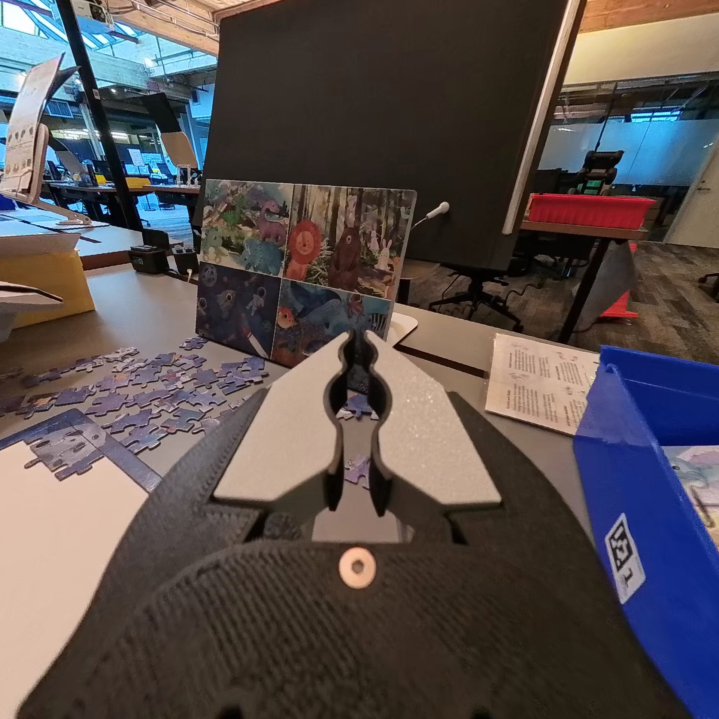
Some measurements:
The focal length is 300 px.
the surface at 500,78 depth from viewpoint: 28.9cm
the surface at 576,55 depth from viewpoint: 451.9cm
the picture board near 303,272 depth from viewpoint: 37.0cm
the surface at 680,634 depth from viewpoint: 12.5cm
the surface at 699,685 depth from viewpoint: 11.3cm
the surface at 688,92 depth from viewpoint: 437.0cm
